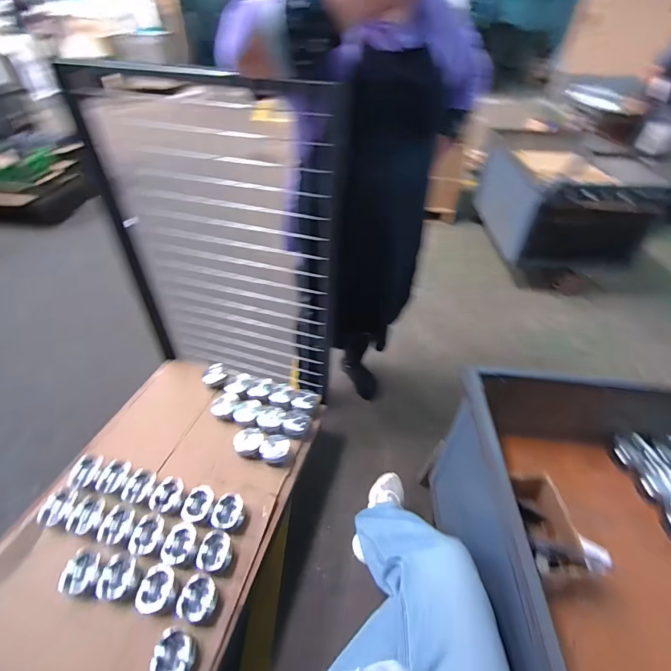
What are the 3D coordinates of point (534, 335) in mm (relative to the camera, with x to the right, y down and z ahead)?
(1010, 1, 1814)

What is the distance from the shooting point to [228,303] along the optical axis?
4.135ft

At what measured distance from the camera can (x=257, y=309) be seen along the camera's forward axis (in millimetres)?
1253

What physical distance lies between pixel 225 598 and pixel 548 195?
6.826 feet

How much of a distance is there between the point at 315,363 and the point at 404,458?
53.9 cm

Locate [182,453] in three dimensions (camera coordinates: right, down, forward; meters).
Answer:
(-0.492, 0.377, 1.146)

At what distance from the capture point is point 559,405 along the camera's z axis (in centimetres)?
88.5

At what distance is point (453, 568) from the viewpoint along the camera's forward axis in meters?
0.565

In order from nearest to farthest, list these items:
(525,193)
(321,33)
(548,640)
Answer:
(548,640) → (321,33) → (525,193)

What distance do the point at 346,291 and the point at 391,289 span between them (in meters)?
0.155

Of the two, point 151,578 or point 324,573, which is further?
point 324,573

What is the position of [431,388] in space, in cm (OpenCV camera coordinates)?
(39.5, 22.0, 147.3)

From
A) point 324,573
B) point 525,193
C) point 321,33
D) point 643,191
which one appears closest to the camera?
point 321,33

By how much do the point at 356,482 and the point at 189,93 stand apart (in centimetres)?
130.3

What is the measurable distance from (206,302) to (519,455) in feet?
3.594

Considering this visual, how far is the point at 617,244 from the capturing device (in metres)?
1.854

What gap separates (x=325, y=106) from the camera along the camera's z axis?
823 mm

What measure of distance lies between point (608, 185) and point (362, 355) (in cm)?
146.9

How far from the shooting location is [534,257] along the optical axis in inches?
79.38

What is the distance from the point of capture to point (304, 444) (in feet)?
3.908

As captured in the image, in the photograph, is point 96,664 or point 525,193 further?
point 525,193

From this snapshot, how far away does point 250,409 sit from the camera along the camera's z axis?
3.981 ft
